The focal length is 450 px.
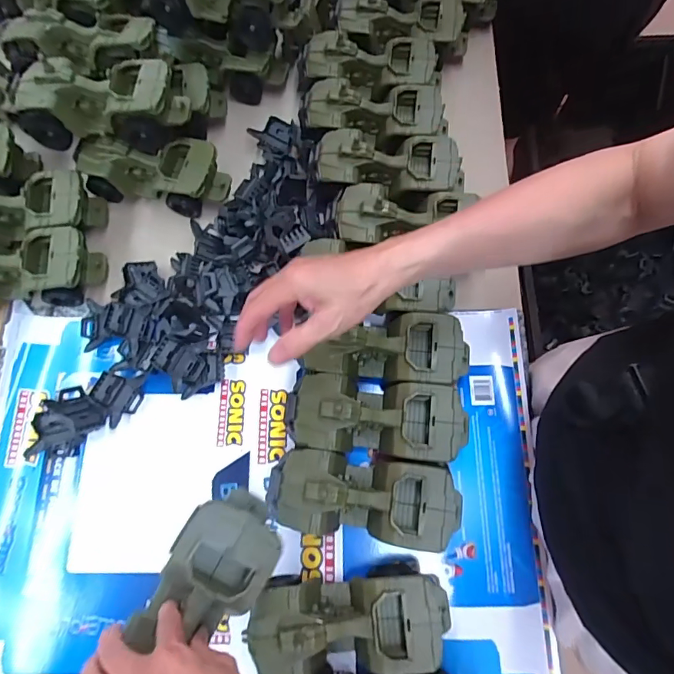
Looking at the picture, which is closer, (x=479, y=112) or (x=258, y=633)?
(x=258, y=633)

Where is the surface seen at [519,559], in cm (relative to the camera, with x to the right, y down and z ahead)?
(19.6, 23.9, 48.4)

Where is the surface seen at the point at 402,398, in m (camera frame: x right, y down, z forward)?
(0.069, 0.065, 0.472)

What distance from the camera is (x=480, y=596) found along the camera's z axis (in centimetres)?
47.4

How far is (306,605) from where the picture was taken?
0.418 meters

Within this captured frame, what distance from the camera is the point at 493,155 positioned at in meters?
0.942

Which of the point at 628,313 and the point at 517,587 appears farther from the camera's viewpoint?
the point at 628,313

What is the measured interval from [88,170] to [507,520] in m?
0.646

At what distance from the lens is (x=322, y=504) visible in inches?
17.08

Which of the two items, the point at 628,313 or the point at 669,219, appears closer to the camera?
the point at 669,219

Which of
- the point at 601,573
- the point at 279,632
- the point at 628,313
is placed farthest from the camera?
the point at 628,313

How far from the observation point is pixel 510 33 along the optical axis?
2.275ft

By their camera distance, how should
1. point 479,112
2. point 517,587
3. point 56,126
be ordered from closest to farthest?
1. point 517,587
2. point 56,126
3. point 479,112

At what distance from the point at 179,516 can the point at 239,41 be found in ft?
1.931

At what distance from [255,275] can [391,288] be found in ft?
0.896

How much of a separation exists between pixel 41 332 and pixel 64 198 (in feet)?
0.549

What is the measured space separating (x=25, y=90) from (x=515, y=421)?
66.6 cm

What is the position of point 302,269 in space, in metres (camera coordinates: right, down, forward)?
(-0.027, -0.052, 0.344)

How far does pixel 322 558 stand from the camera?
0.487 meters

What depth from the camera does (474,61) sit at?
729 millimetres

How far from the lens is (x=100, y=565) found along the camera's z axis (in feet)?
1.612

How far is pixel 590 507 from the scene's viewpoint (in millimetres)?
328

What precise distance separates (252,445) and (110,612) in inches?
8.82
